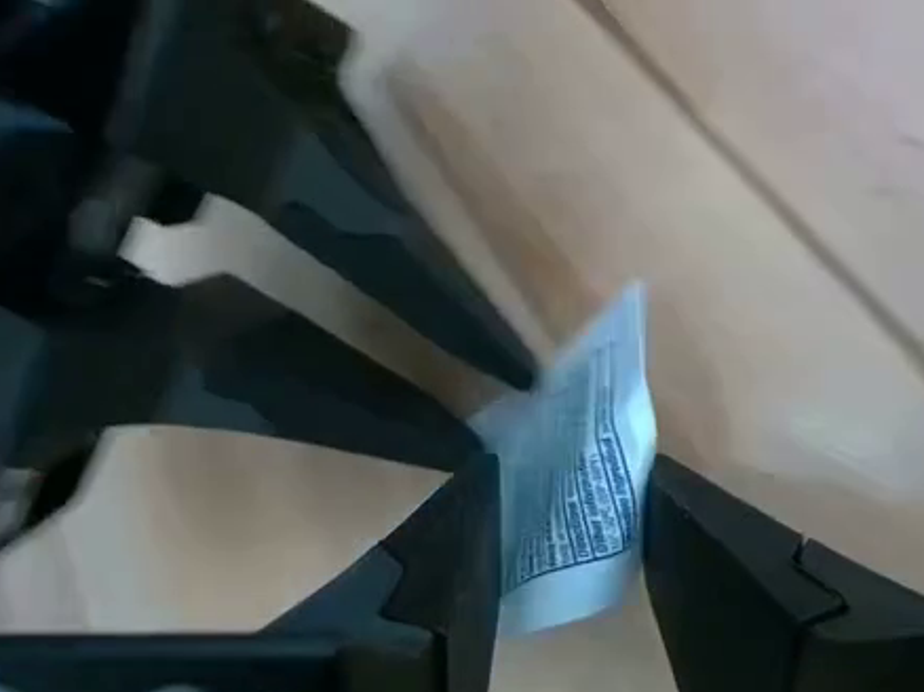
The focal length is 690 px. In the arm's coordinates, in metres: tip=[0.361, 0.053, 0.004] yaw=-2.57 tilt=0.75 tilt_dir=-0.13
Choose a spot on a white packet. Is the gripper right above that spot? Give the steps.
White packet: pixel (570, 433)
Spot straight below the gripper: (583, 493)
Error right in the image ≈ -0.005 m
Error up in the image ≈ 0.009 m
Image right, in the arm's axes = (cos(yaw), sin(yaw)) = (cos(-2.57), sin(-2.57)) = (-0.841, -0.541)
Image up, in the arm's axes = (-sin(yaw), cos(yaw)) = (0.541, -0.841)
Move = error right × image right + error up × image up = -0.005 × (-0.841, -0.541) + 0.009 × (0.541, -0.841) = (0.009, -0.005) m
Target = tip + move = (0.361, 0.053) + (0.009, -0.005) = (0.370, 0.048) m
Length of the move = √(0.009² + (-0.005)²) = 0.010 m
Lined up (within 0.02 m)? 0.010 < 0.02, so yes
